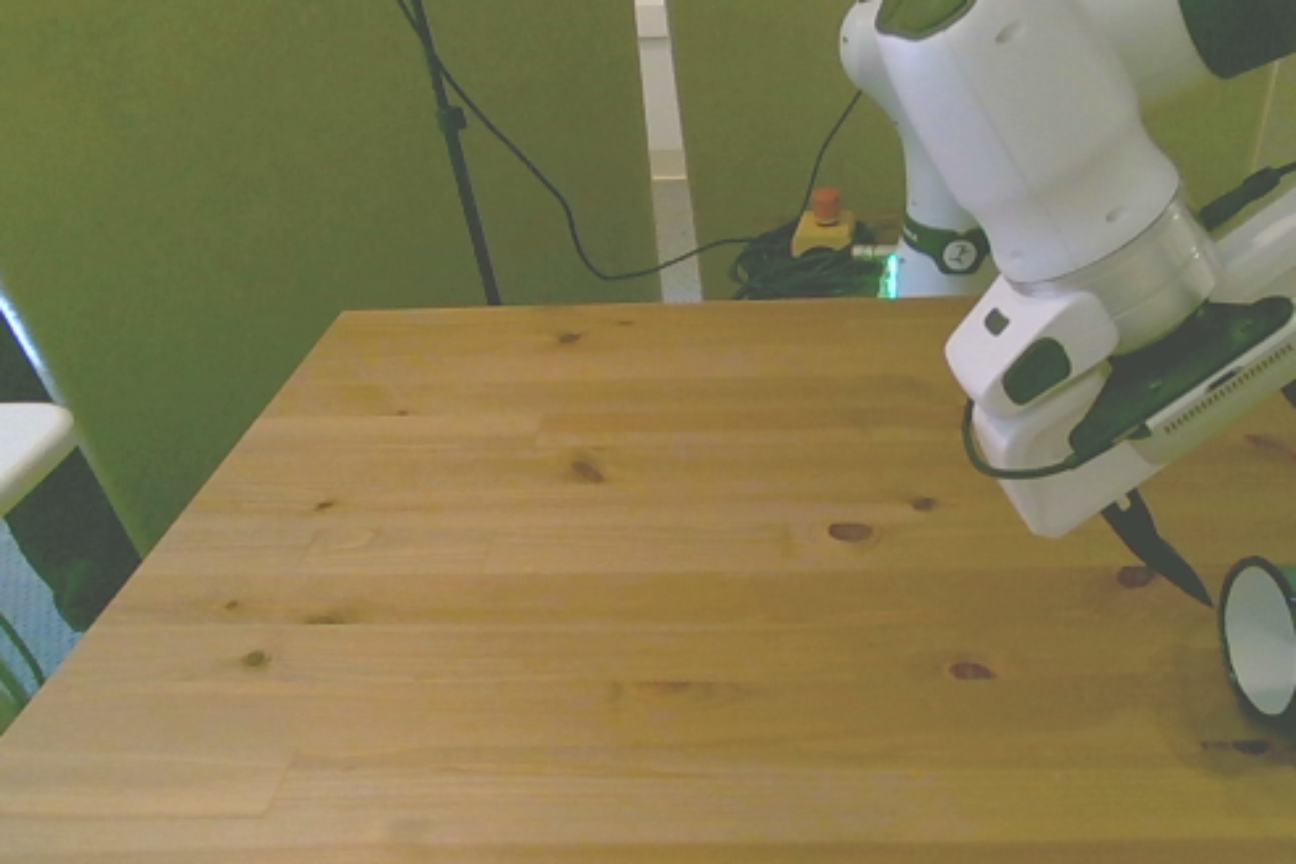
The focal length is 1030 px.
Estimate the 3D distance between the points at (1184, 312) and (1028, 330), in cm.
6.5
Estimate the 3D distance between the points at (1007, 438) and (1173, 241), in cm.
11.2
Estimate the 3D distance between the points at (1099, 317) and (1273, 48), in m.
0.137
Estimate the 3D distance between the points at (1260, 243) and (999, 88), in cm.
15.5
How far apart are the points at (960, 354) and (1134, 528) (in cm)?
12.7
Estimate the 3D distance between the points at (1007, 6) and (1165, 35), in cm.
9.6
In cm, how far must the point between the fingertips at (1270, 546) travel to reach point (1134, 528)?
9.0
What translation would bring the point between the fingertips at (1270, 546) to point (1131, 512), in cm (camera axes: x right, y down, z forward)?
-8.5, -2.3, -3.5
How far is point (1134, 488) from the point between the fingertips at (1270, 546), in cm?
10.1
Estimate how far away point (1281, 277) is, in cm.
47.3
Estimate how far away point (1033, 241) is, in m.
0.433
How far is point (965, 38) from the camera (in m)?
0.392
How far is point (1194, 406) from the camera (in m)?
0.488
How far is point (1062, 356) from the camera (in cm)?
45.0
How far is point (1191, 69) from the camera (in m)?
0.454
